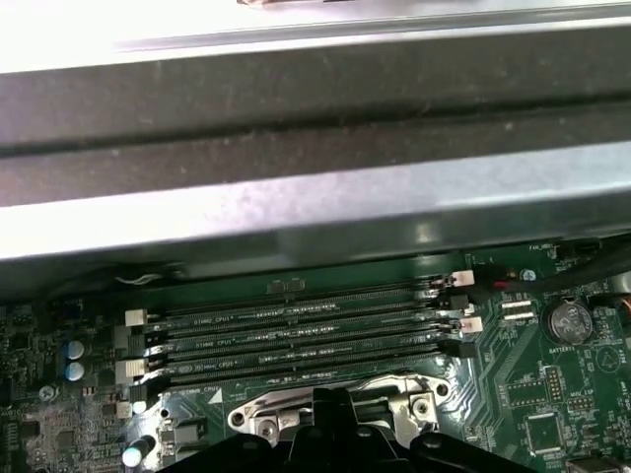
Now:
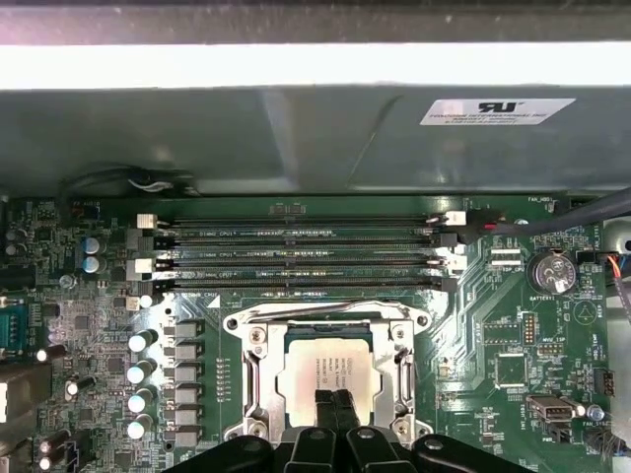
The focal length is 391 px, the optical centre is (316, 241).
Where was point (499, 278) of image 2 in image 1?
[514, 333]
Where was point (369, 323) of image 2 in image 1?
[387, 400]
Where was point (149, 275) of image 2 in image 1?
[141, 377]
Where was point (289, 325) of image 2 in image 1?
[301, 414]
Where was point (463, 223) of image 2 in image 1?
[472, 282]
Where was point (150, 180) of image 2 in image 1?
[137, 274]
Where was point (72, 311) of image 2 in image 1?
[55, 427]
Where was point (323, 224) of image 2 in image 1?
[325, 298]
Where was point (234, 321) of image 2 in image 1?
[239, 416]
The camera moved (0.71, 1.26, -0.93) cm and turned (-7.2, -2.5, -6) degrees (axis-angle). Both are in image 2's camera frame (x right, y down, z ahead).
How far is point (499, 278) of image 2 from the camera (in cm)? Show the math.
Match in image 1: (514, 333)
Lens distortion: small
Without the rotation = (514, 333) rotated by (7.2, 2.5, 6) degrees = (522, 305)
Shift in y = 305 - 278 = 27 px
Pixels from centre = 305 - 241 = 64 px
Depth = (focal length * move down - pixels from centre * move ahead) / shift = (391 * 1.26 - 64 * (-0.93)) / 27 = (492.66 - (-59.52)) / 27 = 552.18 / 27 = 20.5 cm
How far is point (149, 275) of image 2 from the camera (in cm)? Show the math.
Match in image 1: (141, 377)
Lens distortion: small
Without the rotation = (141, 377) rotated by (7.2, 2.5, 6) degrees = (156, 305)
Shift in y = 305 - 275 = 30 px
Pixels from centre = 305 - 241 = 64 px
Depth = (focal length * move down - pixels from centre * move ahead) / shift = (391 * 1.26 - 64 * (-0.93)) / 30 = (492.66 - (-59.52)) / 30 = 552.18 / 30 = 18.4 cm
